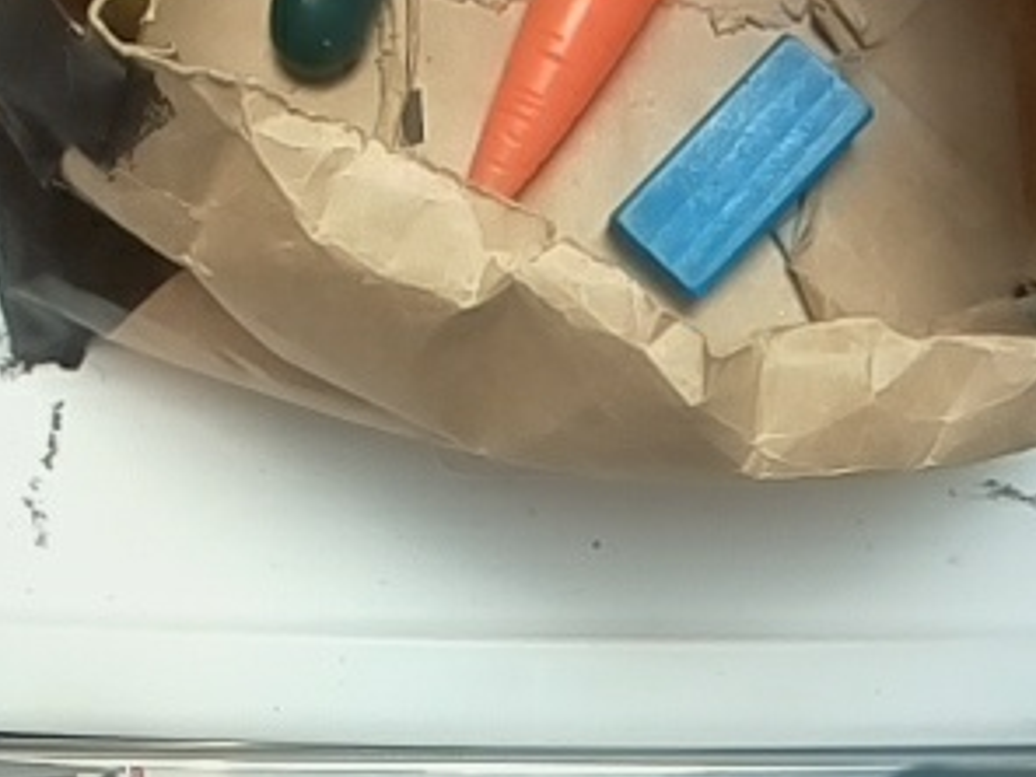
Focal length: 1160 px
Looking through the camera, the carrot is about twenty-seven centimetres away.
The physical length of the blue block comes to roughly six centimetres.
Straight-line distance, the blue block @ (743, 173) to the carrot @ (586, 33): five centimetres.
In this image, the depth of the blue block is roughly twenty-seven centimetres.
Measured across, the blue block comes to three centimetres.
